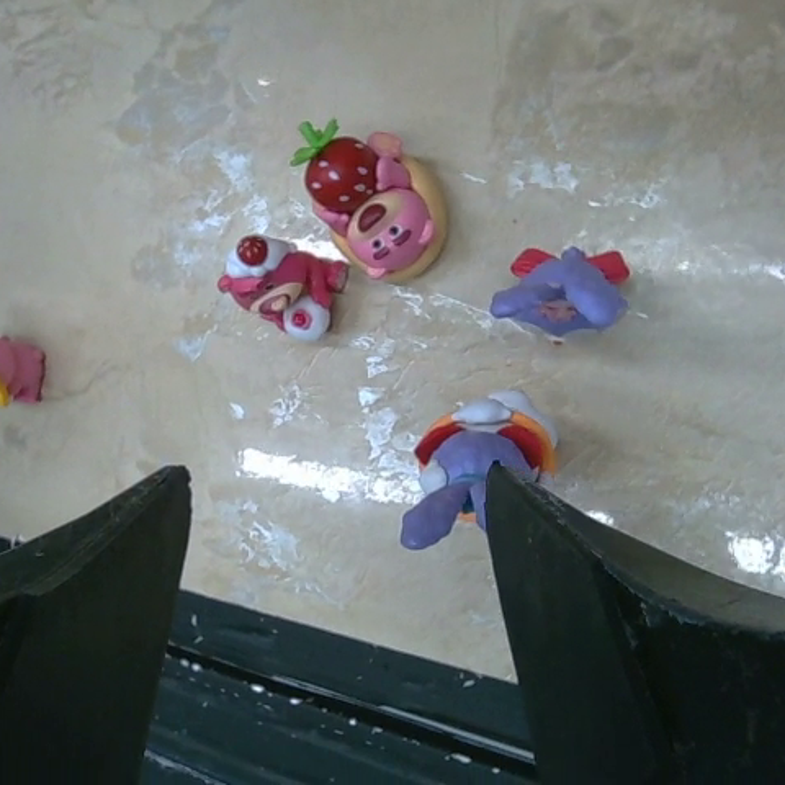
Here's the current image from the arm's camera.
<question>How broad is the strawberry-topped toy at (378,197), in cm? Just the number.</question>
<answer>4.8</answer>
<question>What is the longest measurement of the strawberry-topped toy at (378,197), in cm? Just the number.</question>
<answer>7.3</answer>
